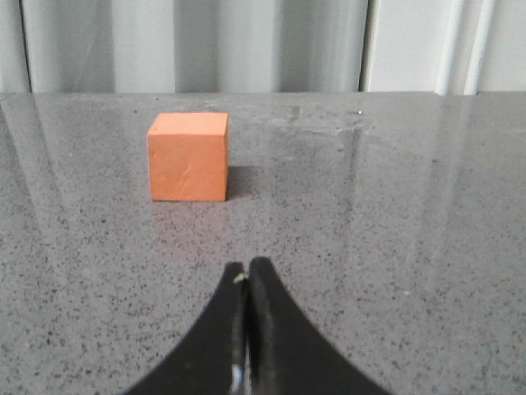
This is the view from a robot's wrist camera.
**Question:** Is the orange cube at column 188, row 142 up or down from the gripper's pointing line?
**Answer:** down

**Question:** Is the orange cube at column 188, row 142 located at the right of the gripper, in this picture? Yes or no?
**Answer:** no

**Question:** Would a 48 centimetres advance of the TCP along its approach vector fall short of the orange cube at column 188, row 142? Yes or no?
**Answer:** no

